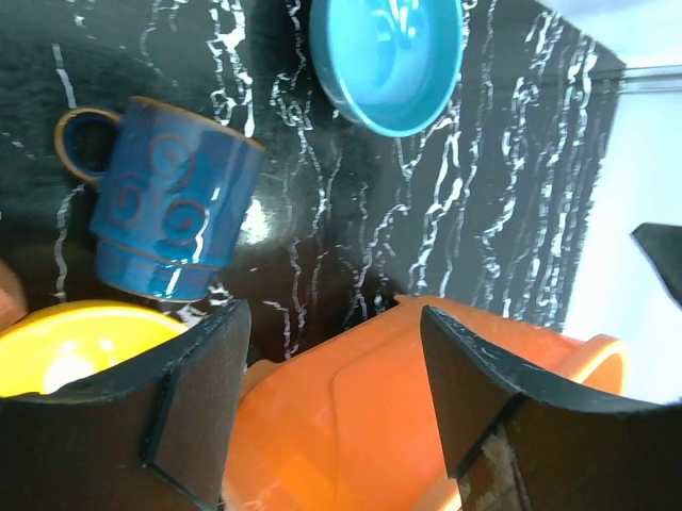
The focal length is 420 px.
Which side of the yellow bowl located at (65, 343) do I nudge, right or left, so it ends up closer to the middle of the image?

left

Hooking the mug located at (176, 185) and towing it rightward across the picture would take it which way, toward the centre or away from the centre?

toward the centre

